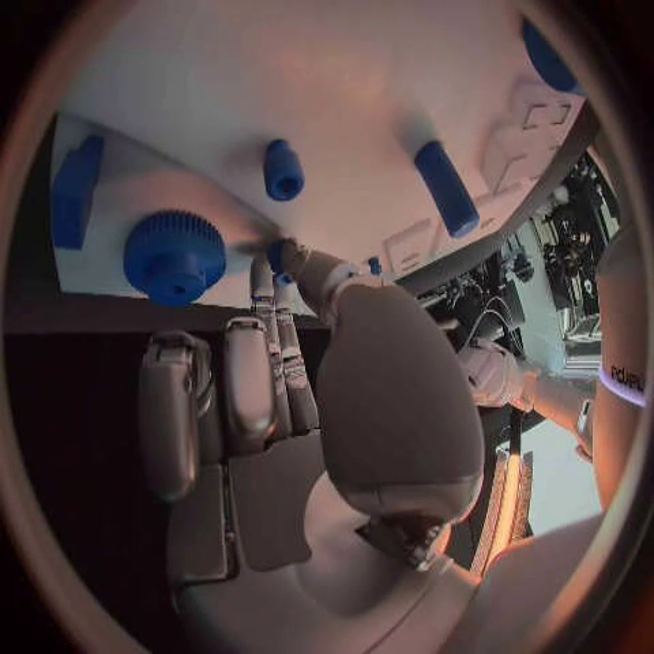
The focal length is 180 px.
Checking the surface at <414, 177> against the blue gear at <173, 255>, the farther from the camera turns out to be the surface at <414, 177>.
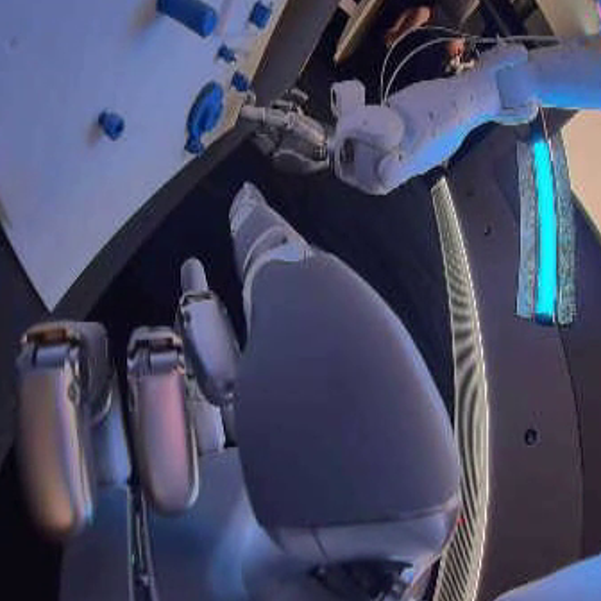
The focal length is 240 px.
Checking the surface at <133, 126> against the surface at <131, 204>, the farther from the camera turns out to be the surface at <131, 204>.
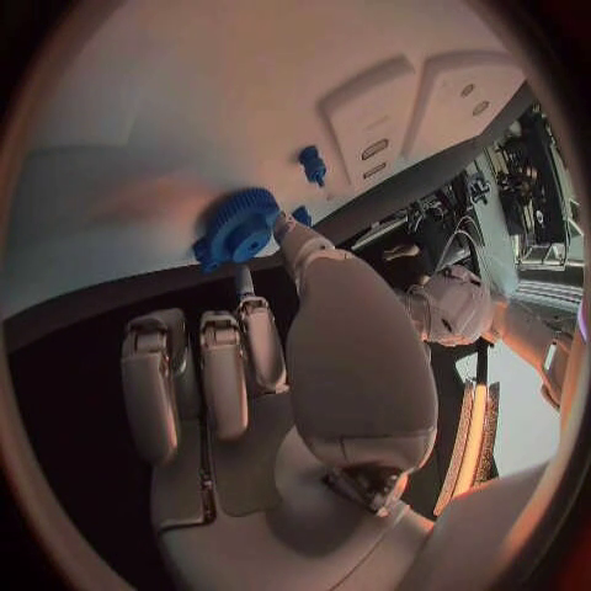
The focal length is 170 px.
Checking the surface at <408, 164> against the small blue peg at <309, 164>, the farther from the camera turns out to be the surface at <408, 164>.
